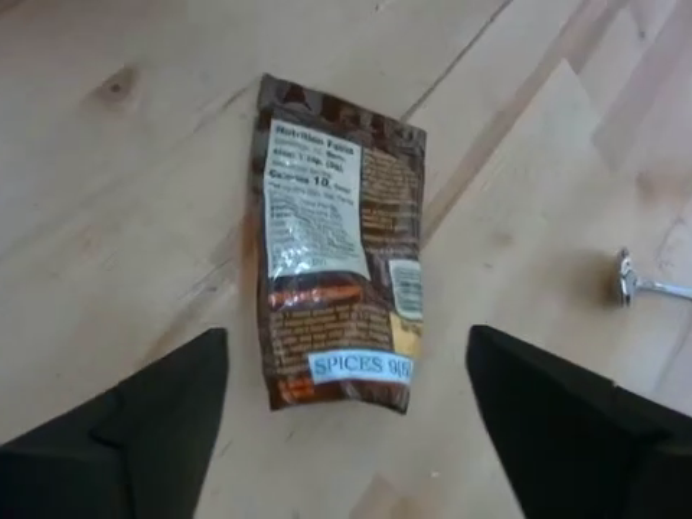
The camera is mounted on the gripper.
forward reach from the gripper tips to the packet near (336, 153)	10 cm
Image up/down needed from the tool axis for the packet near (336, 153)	up
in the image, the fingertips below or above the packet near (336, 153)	below
